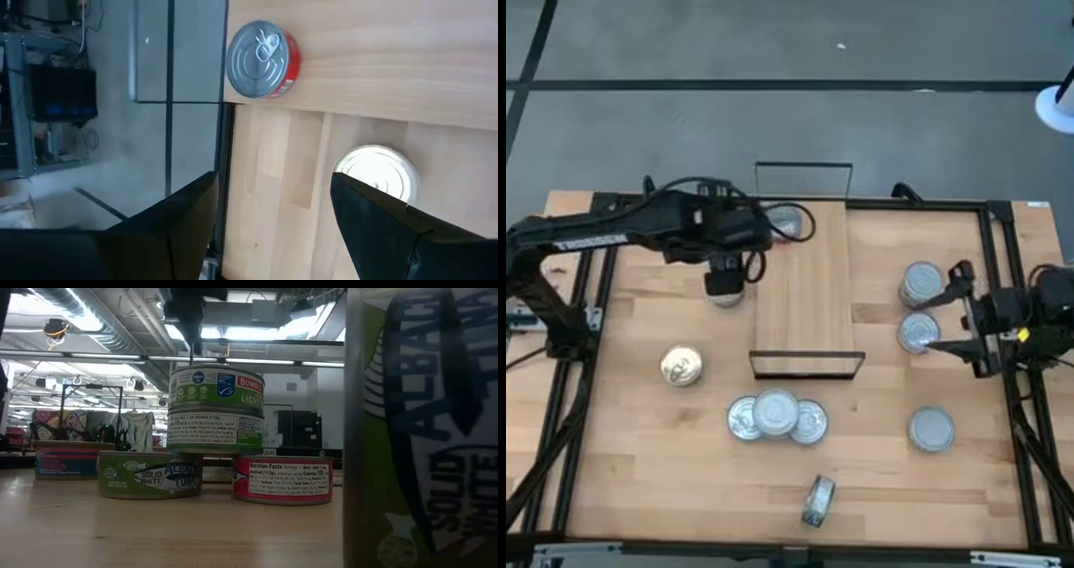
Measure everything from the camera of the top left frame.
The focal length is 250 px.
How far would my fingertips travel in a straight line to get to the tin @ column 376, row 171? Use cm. 19.1
